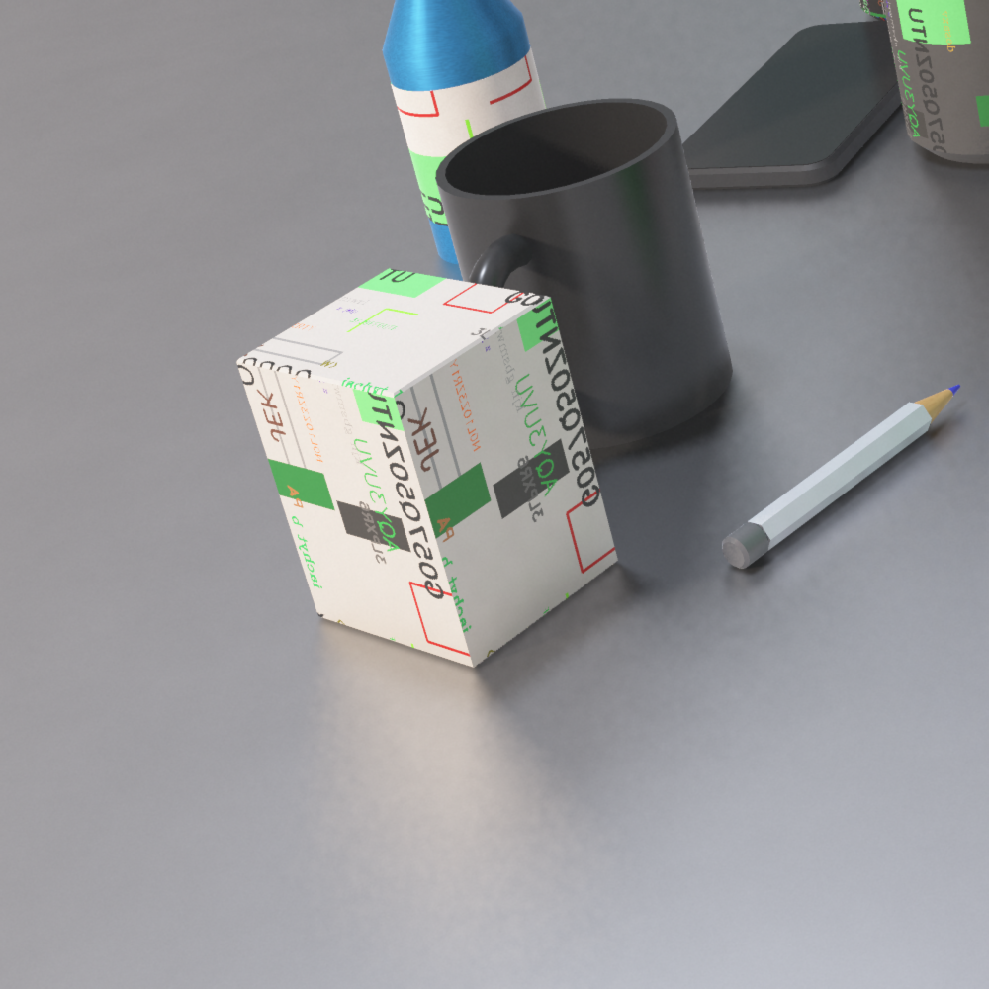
Query: What's the camera depth reading for the spot at (290,439), in inches? A rough figure will do.
Result: About 26 inches.
Query: Which sits in front relative to the camera, the box located at (431,461) or the phone located at (800,112)?
Result: Should be the box.
Query: Taking depth into account, what's the distance between the spot at (975,102) and the spot at (859,77), in inches? A rough figure will do.
Result: It's about 4 inches.
Query: How much farther from the viewer is the spot at (859,77) than the mug located at (598,254), in inches? A rough figure will do.
Result: Approximately 9 inches.
Query: Ranking the spot at (441,243) and the spot at (462,247) by distance from the camera, which comes out farther?
Result: The more distant is the spot at (441,243).
Query: In terms of depth, which comes first from the camera: the spot at (696,919) or the pencil located at (833,480)?
Result: The spot at (696,919) is closest.
Query: Does the gap between the lens and the spot at (370,627) exceed 13 inches? True or false?
Result: True
Query: Depth reading at the spot at (975,102), in inches? A rough figure will do.
Result: 34 inches, roughly.
